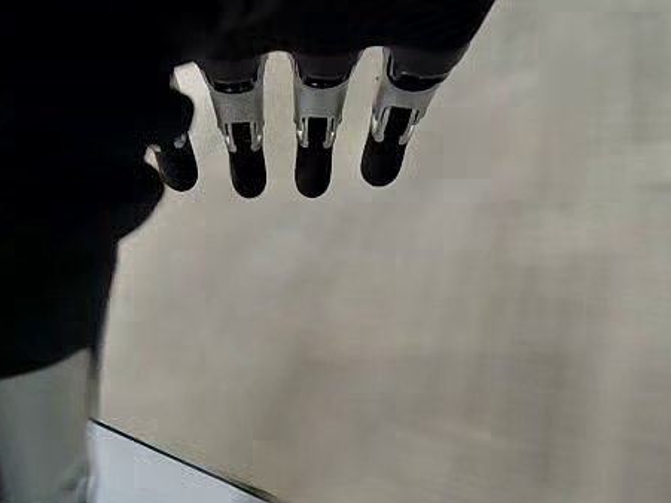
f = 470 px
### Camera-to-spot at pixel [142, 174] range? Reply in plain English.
The range from the camera to the spot at pixel [142, 174] is 0.061 m.

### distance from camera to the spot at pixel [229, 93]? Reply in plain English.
The distance from the camera to the spot at pixel [229, 93] is 0.158 m.

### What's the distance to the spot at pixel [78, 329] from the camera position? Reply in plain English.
The image puts the spot at pixel [78, 329] at a depth of 0.067 m.

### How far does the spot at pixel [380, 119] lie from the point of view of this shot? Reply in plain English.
The spot at pixel [380, 119] lies at roughly 0.178 m from the camera.

